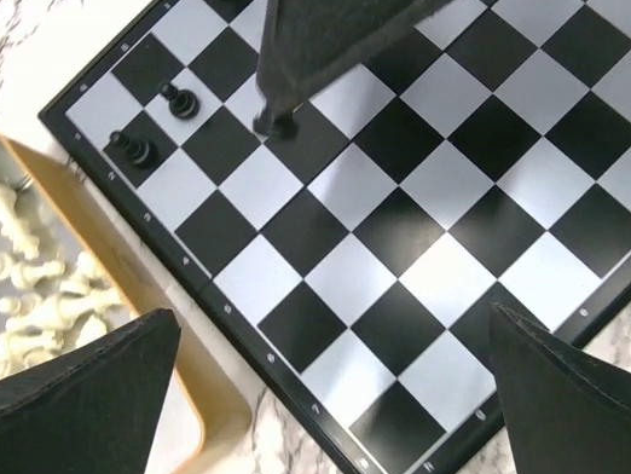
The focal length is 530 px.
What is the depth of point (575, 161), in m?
0.24
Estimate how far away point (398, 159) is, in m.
0.25
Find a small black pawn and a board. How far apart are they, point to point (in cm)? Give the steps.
Small black pawn: at (135, 148), depth ≈ 26.3 cm
Board: at (510, 166), depth ≈ 24.3 cm
Offset across the image ≈ 18.3 cm
Depth offset = 26.3 − 24.3 = 2.0 cm
Total distance = √(offset across the image² + depth offset²) = √(18.3² + 2.0²) = 18.4 cm
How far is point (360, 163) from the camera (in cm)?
25.3
